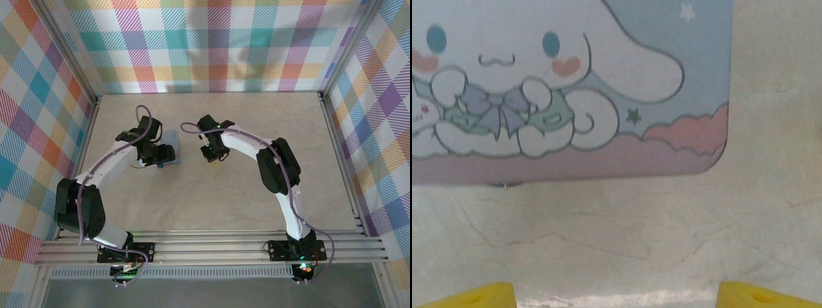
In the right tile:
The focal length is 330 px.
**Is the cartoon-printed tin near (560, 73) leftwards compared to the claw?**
Yes.

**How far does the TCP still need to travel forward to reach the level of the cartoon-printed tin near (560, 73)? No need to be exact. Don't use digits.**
Five centimetres.

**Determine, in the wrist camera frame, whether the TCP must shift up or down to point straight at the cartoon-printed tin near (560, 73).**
Up.

